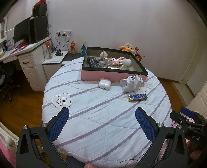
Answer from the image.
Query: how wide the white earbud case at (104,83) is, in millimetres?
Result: around 43 mm
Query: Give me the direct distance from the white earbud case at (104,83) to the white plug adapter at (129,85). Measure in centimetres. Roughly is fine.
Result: around 9 cm
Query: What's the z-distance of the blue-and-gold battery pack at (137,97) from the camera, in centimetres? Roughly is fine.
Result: around 26 cm
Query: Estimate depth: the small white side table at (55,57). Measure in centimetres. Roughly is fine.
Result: around 94 cm
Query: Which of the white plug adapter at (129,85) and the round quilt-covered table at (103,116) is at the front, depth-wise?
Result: the round quilt-covered table
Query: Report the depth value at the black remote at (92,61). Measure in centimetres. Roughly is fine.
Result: around 38 cm
